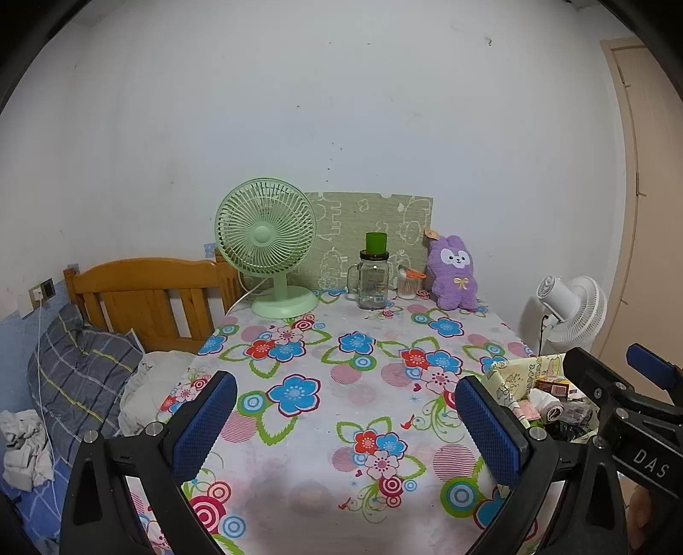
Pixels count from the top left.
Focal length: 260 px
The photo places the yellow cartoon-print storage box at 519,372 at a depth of 29.0 cm.
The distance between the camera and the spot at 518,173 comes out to 64.7 cm.
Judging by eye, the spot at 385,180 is 66.9 cm from the camera.
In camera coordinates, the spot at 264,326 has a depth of 57.6 cm.
